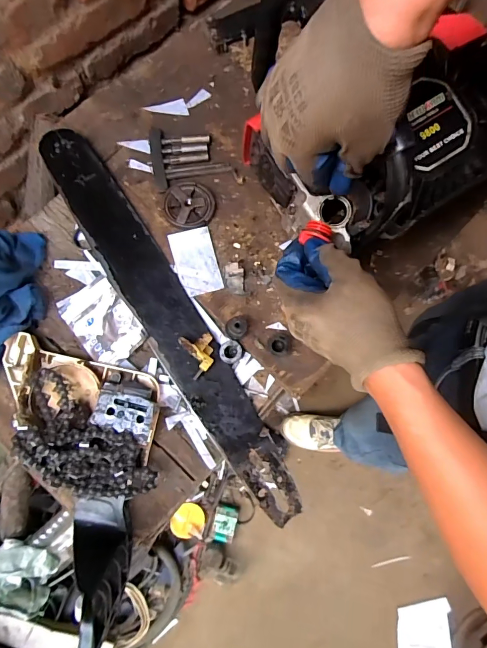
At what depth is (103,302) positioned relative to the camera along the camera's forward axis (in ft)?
1.50

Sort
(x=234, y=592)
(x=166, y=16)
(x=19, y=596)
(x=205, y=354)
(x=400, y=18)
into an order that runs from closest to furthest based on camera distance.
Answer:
(x=400, y=18)
(x=205, y=354)
(x=166, y=16)
(x=19, y=596)
(x=234, y=592)

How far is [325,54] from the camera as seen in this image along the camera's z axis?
0.711ft

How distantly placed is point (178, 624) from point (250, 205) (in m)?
1.16

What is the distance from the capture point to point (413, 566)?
1.14 metres

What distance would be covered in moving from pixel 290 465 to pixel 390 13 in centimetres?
115.8

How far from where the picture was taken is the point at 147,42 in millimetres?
730

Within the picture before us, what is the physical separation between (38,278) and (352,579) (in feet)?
3.83

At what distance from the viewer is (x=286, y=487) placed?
1.397 feet

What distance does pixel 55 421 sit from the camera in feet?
1.30

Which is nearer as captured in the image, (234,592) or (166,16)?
(166,16)

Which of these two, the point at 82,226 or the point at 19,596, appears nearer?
the point at 82,226

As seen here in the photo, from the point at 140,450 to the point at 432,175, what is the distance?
379 mm

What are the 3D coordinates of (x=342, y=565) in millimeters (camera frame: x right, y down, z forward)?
(287, 702, 1125)

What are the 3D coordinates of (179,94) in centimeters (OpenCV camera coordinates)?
(-8.8, -31.8, 53.8)

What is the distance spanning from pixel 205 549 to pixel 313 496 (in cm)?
34.8

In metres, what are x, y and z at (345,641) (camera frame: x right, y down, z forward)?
(0.286, 0.896, 1.093)

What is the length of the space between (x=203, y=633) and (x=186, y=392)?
1.01 meters

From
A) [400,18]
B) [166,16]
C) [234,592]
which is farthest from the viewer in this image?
[234,592]

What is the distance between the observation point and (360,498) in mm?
1185

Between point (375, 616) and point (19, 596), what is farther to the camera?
point (375, 616)

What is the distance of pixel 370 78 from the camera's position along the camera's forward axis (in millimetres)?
212

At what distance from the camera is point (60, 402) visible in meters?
0.41
